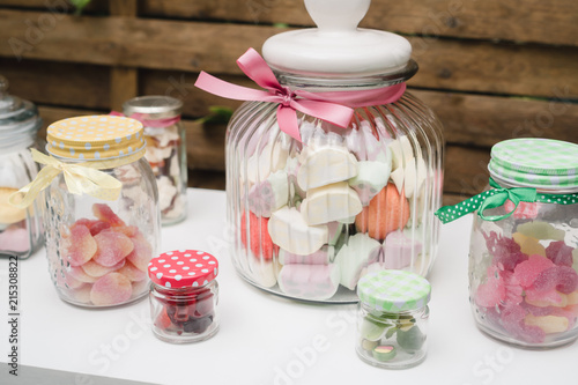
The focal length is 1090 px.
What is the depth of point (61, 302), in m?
0.801
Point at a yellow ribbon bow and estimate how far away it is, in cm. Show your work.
Pixel: (72, 178)
Edges: (10, 195), (118, 180)
Size in the image = sqrt((118 - 10)^2 + (195 - 180)^2) = 109 px
Real size: about 7.5 cm
Distance from the camera = focal length * real size / size in the image = 1090 * 7.5 / 109 = 75.0 cm
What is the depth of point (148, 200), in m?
0.811
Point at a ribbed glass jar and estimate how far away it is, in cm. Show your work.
Pixel: (334, 192)
Edges: (232, 252), (441, 127)
Size in the image = sqrt((441 - 232)^2 + (252 - 127)^2) = 244 px
Real size: about 17.1 cm
Distance from the camera = focal length * real size / size in the image = 1090 * 17.1 / 244 = 76.4 cm
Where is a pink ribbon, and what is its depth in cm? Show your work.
Pixel: (296, 97)
Edges: (197, 81), (395, 100)
Size in the image = sqrt((395 - 197)^2 + (100 - 81)^2) = 199 px
Real size: about 14.0 cm
Distance from the camera = focal length * real size / size in the image = 1090 * 14.0 / 199 = 76.7 cm
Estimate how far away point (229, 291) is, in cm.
81.7
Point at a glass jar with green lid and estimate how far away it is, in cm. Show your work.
Pixel: (392, 318)
Edges: (391, 368), (394, 271)
Size in the image = sqrt((394 - 391)^2 + (368 - 271)^2) = 97 px
Real size: about 6.4 cm
Distance from the camera = focal length * real size / size in the image = 1090 * 6.4 / 97 = 71.9 cm
